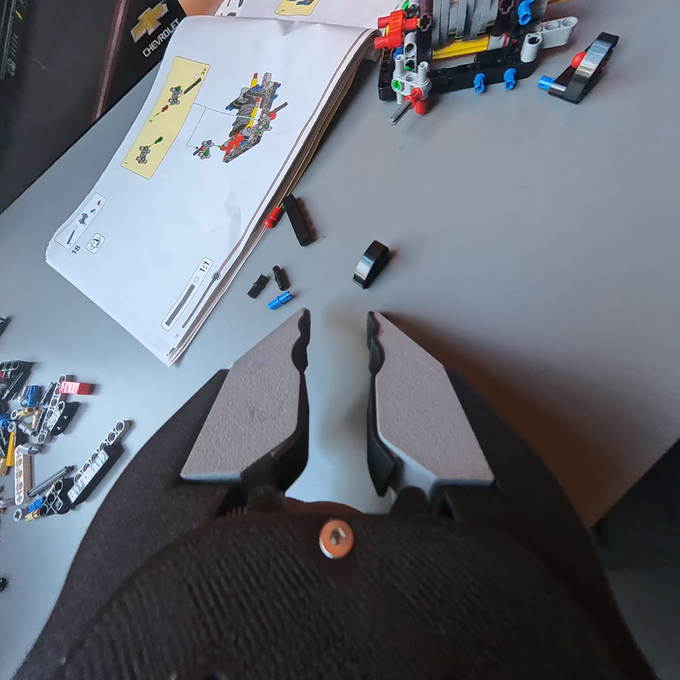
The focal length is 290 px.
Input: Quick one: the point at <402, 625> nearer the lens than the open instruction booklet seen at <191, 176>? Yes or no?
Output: yes
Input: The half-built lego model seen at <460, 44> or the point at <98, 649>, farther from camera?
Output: the half-built lego model seen at <460, 44>
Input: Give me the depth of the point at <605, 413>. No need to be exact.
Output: about 12 cm
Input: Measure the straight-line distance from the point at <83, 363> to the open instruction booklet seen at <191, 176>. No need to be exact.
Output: about 16 cm
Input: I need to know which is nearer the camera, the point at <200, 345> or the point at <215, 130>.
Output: the point at <200, 345>
